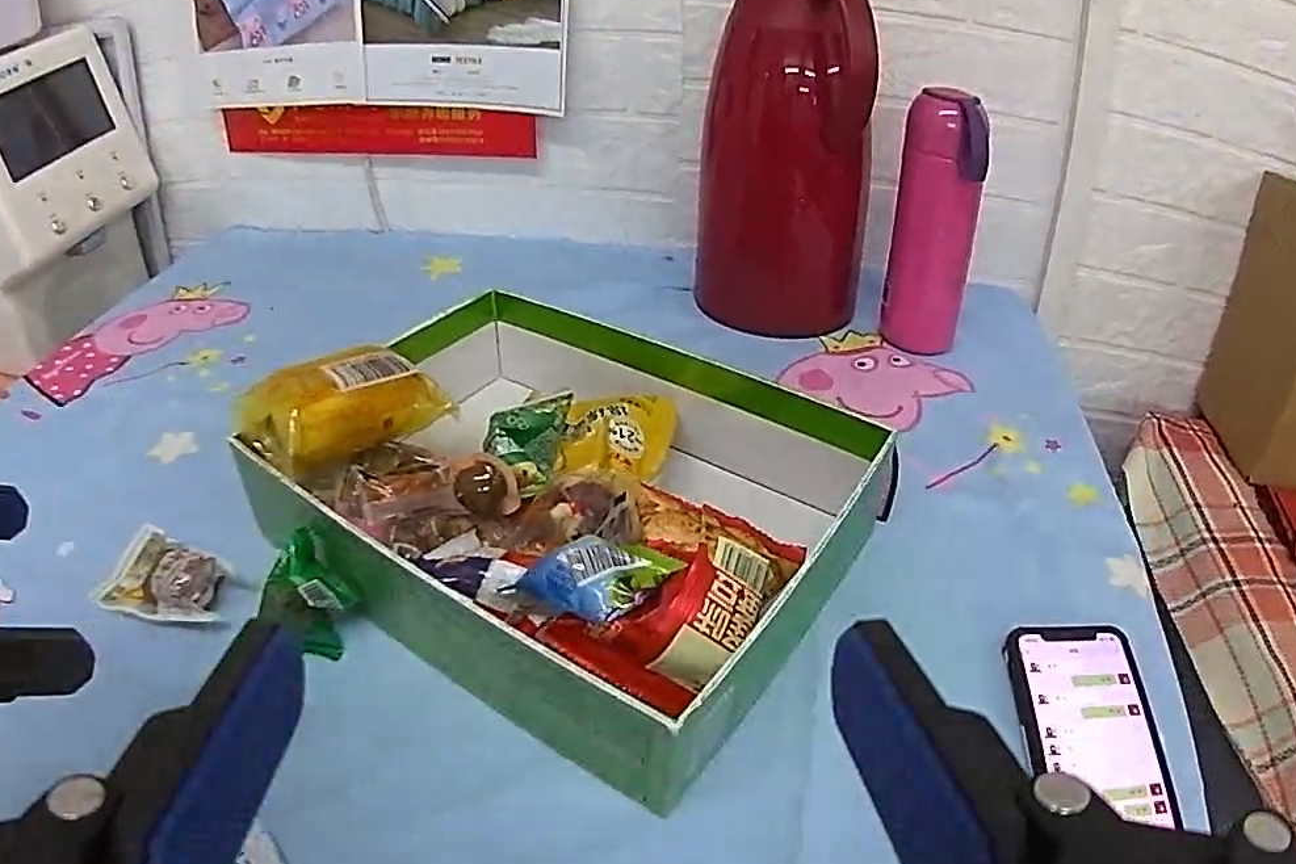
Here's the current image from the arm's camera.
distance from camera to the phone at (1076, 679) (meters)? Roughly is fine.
approx. 0.31 m
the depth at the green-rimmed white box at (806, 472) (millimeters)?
approx. 432 mm
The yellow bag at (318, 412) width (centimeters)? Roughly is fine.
approx. 5 cm
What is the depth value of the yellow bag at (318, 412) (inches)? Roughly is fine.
approx. 15 in
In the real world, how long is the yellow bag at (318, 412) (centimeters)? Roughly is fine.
approx. 10 cm
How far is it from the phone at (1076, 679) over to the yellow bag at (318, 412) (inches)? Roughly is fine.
approx. 15 in
